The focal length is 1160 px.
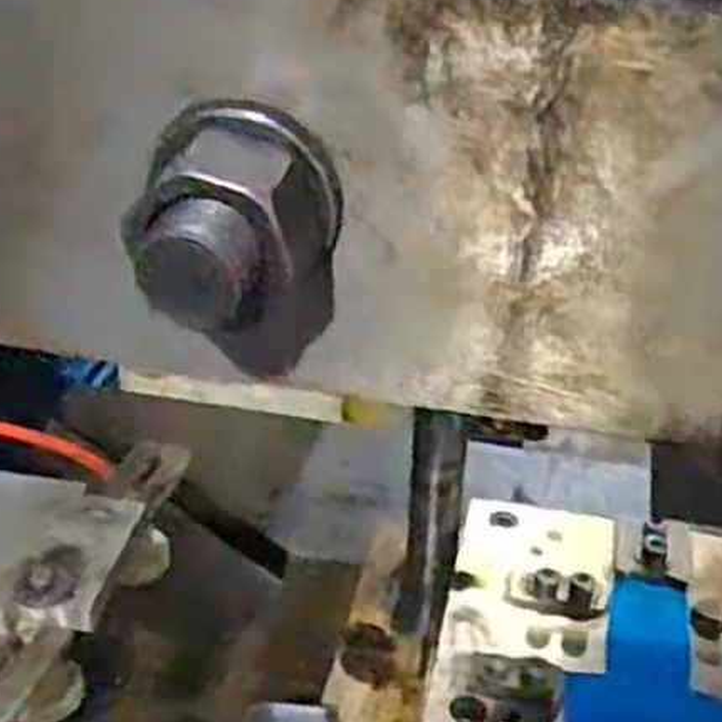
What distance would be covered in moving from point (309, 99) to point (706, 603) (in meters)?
0.400

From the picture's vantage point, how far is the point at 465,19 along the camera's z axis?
9.02 inches

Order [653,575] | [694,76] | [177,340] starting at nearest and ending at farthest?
[694,76] → [653,575] → [177,340]

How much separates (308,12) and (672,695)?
0.388 metres

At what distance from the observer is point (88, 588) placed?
0.459 meters

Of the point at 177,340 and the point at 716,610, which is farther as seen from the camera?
the point at 177,340

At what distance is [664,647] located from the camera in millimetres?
539

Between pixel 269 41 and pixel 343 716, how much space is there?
410mm

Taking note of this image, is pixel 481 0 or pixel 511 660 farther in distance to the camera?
pixel 511 660

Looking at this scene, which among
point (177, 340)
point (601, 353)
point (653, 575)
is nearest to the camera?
point (601, 353)

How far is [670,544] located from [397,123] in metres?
0.405

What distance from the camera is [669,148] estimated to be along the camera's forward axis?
23.6 centimetres

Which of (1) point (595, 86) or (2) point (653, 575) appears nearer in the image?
(1) point (595, 86)

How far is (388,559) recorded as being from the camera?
66.3cm

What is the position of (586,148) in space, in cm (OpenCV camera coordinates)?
(4.7, -4.4, 24.0)

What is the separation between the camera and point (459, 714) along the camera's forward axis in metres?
0.512

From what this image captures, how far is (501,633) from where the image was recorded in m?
0.547

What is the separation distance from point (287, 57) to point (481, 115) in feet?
0.138

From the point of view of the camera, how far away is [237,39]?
0.245 meters

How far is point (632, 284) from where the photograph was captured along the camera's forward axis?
0.254 metres

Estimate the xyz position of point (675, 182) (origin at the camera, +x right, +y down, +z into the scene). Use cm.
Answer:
(6.5, -3.7, 24.0)

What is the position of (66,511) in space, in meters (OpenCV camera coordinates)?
(-0.127, 0.065, 0.502)
